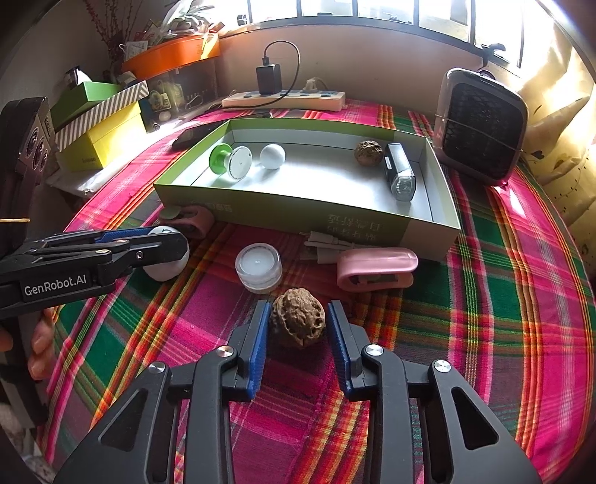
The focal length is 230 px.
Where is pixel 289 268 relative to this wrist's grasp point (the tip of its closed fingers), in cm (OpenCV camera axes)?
(-0.6, -2.4, 1.9)

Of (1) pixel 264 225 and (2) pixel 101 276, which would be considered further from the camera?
(1) pixel 264 225

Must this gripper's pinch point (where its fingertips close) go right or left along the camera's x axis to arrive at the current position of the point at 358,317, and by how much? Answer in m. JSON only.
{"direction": "right", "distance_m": 0.035}

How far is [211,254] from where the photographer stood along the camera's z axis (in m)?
0.16

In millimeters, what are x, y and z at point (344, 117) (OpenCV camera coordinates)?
(80, -222, 335)

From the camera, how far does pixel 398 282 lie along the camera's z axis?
12.4cm

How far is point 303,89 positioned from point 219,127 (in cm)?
24.5

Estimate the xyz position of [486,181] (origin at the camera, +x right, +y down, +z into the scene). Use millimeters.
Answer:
(232, -83, 199)

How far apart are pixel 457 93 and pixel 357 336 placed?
26.4cm

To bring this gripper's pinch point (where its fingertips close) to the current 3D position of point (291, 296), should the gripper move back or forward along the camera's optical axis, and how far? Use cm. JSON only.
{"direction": "back", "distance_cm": 2.0}

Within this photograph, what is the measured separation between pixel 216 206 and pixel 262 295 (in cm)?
7.8

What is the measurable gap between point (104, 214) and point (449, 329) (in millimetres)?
362

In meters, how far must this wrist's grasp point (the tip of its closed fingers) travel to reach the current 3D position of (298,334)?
0.03

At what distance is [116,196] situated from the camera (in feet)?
0.77

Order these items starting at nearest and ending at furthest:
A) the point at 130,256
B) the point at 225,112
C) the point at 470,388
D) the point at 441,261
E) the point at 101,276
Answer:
the point at 470,388 < the point at 101,276 < the point at 130,256 < the point at 441,261 < the point at 225,112

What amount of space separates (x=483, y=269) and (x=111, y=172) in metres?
0.55

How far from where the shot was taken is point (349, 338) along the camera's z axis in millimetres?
84

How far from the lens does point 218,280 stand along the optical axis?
0.478 feet

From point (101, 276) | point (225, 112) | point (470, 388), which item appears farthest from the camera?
point (225, 112)

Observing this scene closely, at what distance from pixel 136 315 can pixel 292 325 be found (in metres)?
0.12

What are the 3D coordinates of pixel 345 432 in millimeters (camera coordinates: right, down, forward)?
(24, 89, 84)

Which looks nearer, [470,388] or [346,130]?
[470,388]

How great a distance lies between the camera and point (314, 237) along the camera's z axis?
5.70 inches

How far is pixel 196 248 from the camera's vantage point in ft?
0.54

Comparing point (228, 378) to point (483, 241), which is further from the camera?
point (483, 241)

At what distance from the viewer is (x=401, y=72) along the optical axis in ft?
1.17

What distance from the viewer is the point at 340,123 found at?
0.22 m
